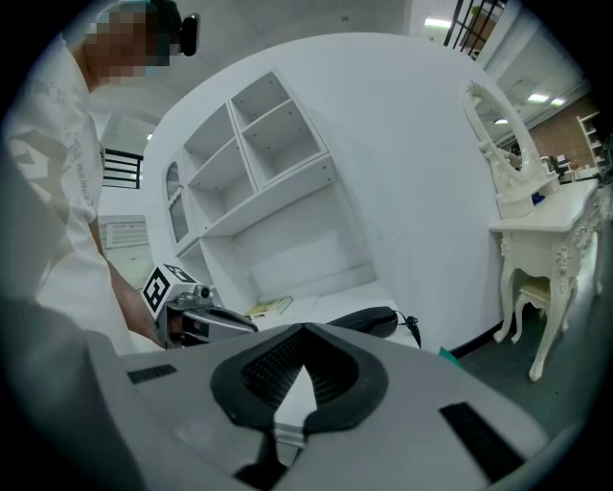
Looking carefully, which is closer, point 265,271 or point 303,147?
point 303,147

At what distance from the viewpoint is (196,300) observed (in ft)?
0.590

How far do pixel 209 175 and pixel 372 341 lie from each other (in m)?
0.885

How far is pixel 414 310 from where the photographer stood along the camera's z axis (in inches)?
23.05

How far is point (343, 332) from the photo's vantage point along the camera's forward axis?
85mm

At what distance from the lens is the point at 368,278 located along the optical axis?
64.6 cm

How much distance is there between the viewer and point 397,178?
550mm

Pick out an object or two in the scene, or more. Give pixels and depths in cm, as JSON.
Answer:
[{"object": "telephone", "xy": [364, 322], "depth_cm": 28.5}]

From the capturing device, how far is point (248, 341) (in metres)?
0.071

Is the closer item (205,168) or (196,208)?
(205,168)

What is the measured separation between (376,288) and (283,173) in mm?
569

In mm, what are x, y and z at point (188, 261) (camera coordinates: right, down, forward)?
(-707, 81, 718)

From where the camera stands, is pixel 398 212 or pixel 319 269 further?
pixel 319 269

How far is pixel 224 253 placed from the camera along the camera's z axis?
2.348 feet

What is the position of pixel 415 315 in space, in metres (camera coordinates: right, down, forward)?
(0.538, 0.335, 0.585)

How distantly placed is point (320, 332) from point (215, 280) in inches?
27.34

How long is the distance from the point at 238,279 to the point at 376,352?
80.1 centimetres

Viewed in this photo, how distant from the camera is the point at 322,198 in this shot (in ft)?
2.190
